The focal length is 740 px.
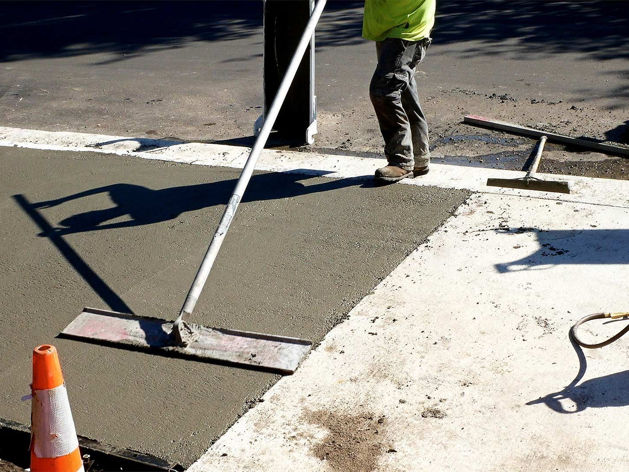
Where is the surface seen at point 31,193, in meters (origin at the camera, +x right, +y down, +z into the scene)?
(-2.12, -0.32, 5.46)

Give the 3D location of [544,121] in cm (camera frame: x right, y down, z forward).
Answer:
(205, -102, 665)

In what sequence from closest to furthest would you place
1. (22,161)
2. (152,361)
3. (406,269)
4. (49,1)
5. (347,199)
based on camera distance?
(152,361) < (406,269) < (347,199) < (22,161) < (49,1)

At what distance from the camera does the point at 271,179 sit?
5.50m

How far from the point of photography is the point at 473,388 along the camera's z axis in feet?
9.97

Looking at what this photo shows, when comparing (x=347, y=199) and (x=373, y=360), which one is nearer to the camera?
(x=373, y=360)

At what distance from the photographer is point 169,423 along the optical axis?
2.93 m

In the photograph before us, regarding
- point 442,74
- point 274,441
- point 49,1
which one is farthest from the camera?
point 49,1

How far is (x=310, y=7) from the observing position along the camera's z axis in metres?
6.13

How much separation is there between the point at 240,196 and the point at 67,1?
14305 millimetres

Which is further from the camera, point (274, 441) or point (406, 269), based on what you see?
point (406, 269)

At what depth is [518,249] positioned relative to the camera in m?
4.19

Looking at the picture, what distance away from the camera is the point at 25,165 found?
6.05 meters

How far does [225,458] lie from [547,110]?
208 inches

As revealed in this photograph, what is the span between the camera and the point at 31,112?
7.97m

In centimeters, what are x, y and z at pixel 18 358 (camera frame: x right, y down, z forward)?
(-139, 58, 344)

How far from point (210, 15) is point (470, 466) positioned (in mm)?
11989

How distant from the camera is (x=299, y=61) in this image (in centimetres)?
425

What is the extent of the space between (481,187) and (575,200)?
0.64m

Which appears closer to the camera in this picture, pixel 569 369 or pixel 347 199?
pixel 569 369

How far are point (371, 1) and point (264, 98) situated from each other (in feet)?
5.17

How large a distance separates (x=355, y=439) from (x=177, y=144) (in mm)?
4143

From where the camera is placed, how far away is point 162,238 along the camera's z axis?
4.62 meters
